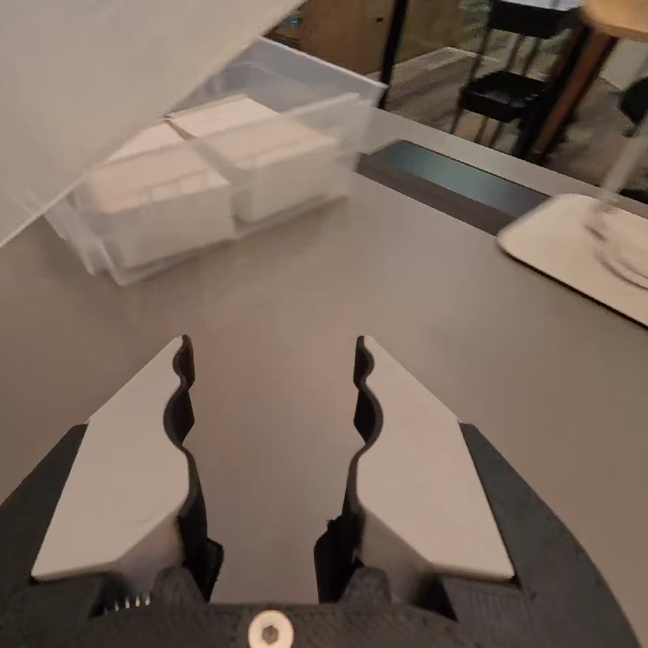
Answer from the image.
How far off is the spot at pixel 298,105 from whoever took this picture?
0.460 metres
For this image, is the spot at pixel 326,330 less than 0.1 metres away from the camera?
no
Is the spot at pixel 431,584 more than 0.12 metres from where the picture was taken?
no
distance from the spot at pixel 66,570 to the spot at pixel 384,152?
0.565 metres
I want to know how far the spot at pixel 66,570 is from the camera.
0.050 metres
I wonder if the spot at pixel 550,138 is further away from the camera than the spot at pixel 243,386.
yes
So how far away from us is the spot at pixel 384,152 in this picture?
0.542 metres
